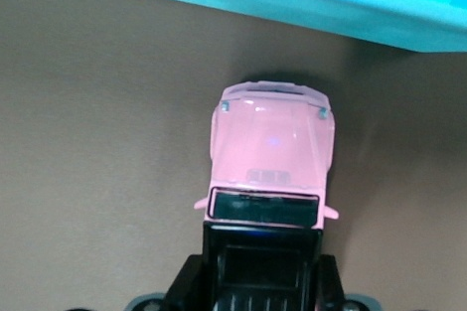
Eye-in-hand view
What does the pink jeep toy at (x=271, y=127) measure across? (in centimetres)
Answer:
4.6 centimetres.
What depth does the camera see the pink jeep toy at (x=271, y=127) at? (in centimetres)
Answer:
14.5 centimetres.
